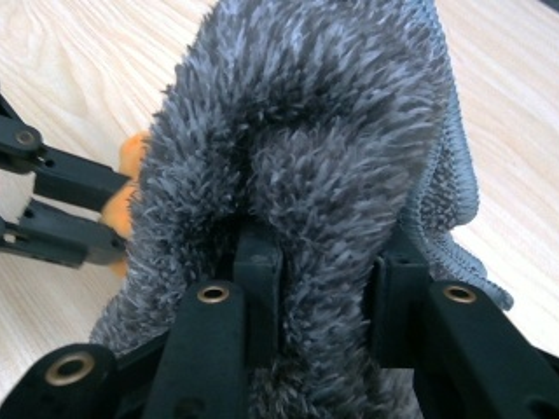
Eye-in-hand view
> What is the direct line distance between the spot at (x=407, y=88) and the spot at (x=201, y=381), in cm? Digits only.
6
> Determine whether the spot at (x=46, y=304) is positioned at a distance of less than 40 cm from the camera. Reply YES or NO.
YES
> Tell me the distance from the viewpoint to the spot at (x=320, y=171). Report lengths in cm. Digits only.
8
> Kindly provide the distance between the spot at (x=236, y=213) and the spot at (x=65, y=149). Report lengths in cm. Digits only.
20
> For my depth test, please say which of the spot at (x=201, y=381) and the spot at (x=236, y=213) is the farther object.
spot at (x=236, y=213)
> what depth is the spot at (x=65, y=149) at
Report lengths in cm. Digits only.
24
